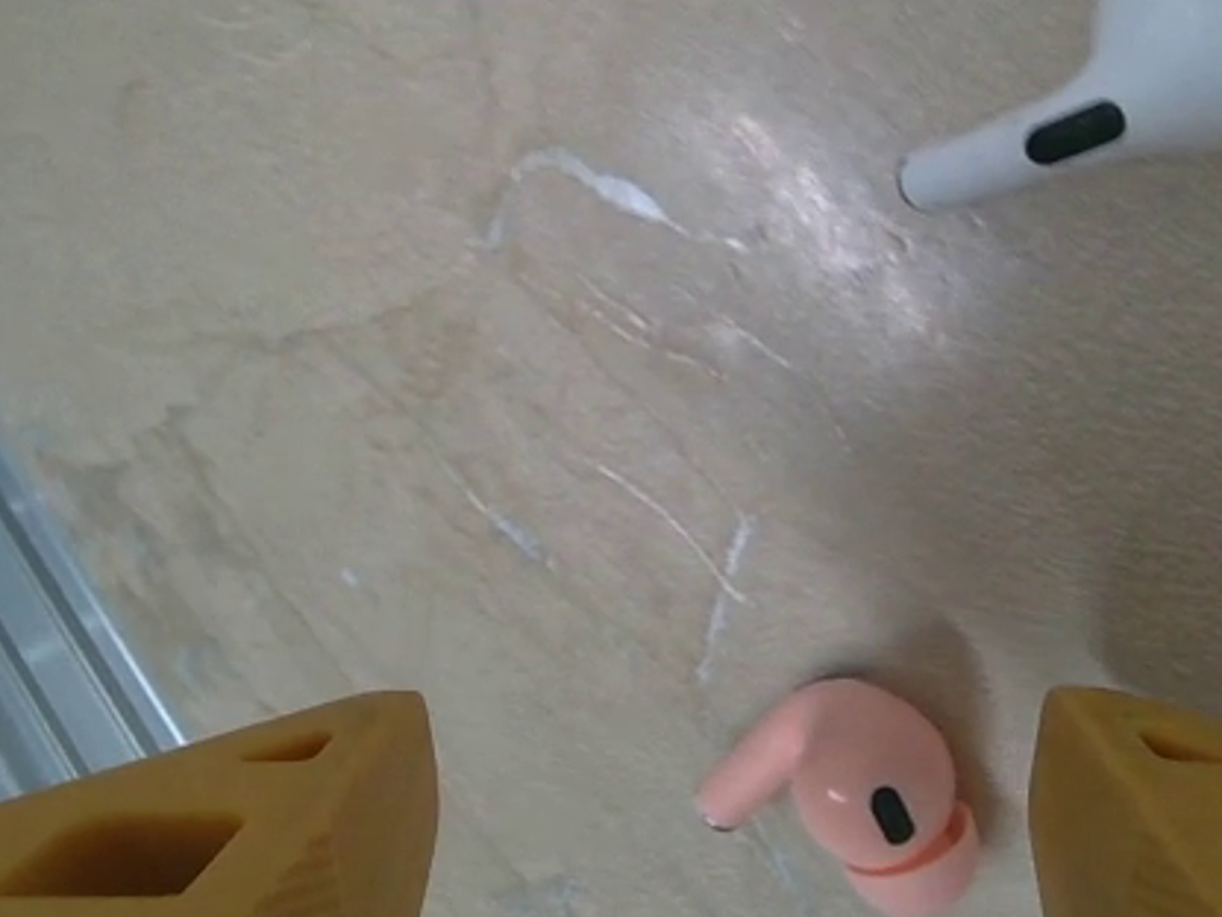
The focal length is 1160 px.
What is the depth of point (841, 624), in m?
0.118
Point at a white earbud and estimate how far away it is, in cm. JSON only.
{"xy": [1194, 69], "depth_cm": 7.7}
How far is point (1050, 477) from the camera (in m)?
0.102
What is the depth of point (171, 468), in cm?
18.7
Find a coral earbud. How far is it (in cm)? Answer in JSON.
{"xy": [868, 765], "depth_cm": 10.8}
